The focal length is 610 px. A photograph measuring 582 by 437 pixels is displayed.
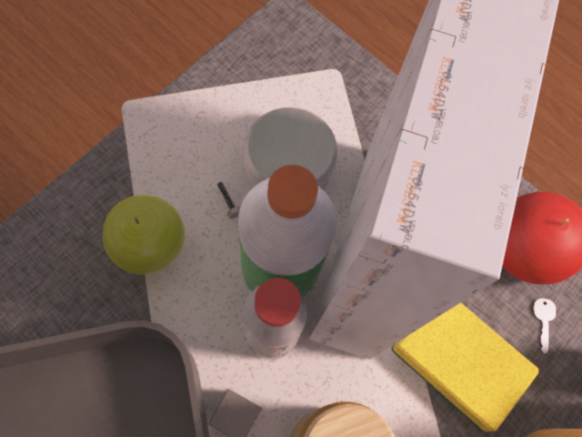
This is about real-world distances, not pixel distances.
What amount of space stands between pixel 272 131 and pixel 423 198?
31.2 cm

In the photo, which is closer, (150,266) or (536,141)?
(150,266)

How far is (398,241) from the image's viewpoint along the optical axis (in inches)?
9.80

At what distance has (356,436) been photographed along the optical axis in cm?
38.5

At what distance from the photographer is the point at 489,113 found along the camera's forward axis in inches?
10.68

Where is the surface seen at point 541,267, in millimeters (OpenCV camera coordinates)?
(205, 40, 499)

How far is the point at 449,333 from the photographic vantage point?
19.96 inches

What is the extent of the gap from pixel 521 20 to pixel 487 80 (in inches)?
1.53

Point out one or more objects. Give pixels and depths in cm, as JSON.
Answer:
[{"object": "key", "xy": [545, 318], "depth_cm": 54.2}, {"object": "bottle", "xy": [274, 319], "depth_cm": 39.0}, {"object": "sponge", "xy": [468, 366], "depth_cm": 49.9}, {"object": "box", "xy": [438, 174], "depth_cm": 26.0}]

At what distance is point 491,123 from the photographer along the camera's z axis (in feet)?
0.885

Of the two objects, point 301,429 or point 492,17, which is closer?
point 492,17

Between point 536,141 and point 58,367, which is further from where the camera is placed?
point 536,141

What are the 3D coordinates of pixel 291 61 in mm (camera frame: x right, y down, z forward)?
(0, -159, 618)

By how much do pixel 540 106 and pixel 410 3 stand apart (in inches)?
16.64

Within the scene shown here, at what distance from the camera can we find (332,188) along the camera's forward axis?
1.884 ft

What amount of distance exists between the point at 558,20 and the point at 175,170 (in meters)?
1.384

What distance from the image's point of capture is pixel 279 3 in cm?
64.1

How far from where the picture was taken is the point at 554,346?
1.761 ft
